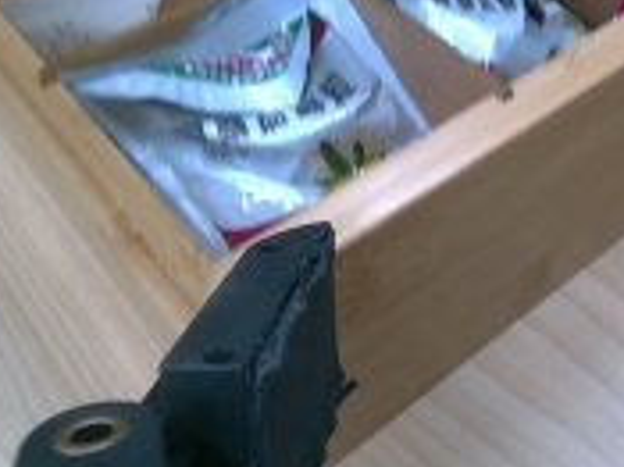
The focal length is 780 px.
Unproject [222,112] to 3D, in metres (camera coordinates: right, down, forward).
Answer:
(-0.018, -0.027, 0.177)

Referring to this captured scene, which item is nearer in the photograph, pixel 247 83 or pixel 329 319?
pixel 329 319

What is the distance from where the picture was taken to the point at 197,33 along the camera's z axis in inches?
7.32

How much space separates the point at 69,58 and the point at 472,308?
0.11 metres

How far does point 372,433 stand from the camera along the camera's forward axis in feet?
0.64

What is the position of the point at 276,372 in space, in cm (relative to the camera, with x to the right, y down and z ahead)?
(-0.3, 1.3, 7.3)

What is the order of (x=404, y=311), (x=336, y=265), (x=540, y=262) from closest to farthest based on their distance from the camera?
(x=336, y=265), (x=404, y=311), (x=540, y=262)

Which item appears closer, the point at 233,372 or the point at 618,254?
the point at 233,372

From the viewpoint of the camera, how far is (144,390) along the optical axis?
0.706 ft

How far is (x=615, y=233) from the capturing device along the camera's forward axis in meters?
0.21

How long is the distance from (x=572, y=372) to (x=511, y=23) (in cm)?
9.2

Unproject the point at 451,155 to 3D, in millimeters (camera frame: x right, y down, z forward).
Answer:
(27, -15, 149)

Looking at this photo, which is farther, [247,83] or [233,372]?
[247,83]

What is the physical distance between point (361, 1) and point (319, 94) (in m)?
0.03

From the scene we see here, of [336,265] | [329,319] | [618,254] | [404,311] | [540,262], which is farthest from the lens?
[618,254]

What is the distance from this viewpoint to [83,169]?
0.16 m

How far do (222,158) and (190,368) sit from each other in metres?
0.11

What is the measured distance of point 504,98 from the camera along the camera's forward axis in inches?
6.16

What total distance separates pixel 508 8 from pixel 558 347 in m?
0.09

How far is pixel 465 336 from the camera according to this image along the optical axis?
19.4 cm

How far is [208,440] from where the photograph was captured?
7.1cm

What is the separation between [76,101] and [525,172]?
0.312 ft

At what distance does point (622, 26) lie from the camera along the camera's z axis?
0.17 m
